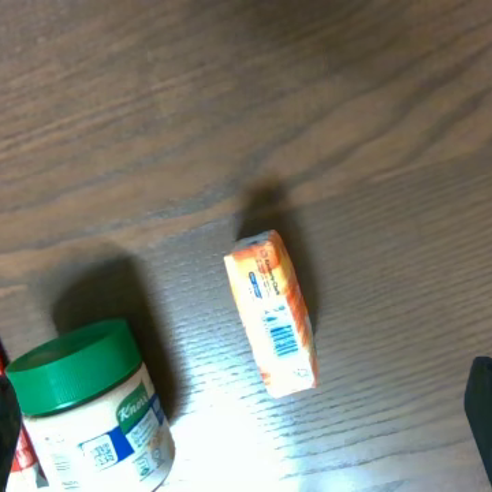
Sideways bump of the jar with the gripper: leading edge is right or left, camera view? left
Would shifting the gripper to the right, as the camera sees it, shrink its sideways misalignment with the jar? no
